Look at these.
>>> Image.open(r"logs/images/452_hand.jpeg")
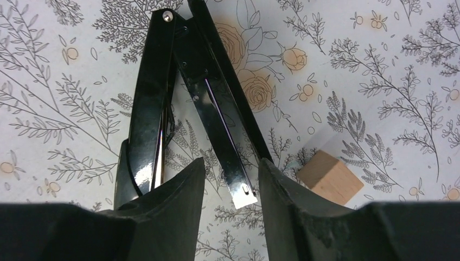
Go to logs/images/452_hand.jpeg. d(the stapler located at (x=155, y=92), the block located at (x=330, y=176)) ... 5.2 inches
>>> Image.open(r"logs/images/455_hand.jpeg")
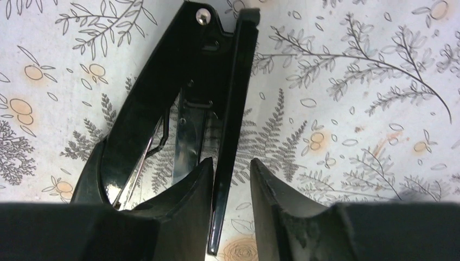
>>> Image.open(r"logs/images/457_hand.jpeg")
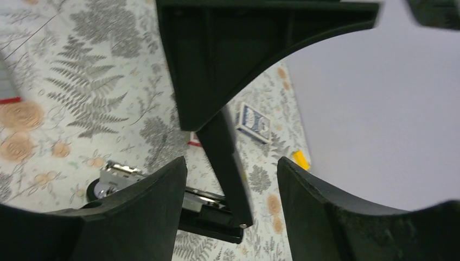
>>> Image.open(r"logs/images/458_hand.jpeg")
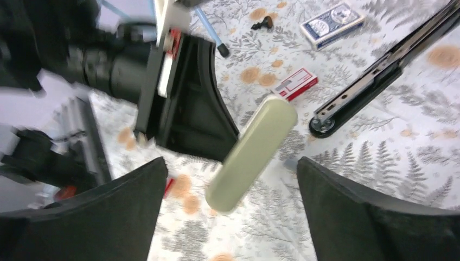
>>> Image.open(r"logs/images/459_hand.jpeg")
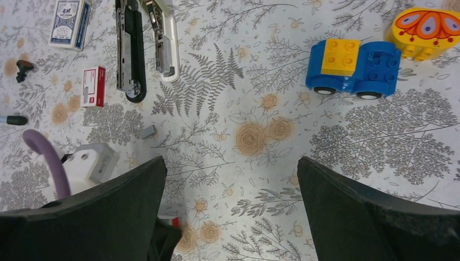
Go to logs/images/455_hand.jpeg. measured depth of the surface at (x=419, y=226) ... 1.2 inches
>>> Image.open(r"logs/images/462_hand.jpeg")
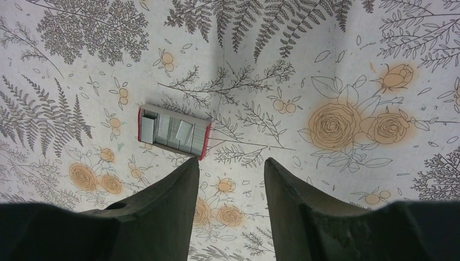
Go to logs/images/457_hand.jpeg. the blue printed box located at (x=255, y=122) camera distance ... 19.9 inches
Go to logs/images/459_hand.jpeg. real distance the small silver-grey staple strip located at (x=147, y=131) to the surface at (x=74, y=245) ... 12.3 inches
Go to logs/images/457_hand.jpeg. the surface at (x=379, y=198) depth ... 19.7 inches
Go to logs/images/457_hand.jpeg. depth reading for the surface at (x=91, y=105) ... 12.7 inches
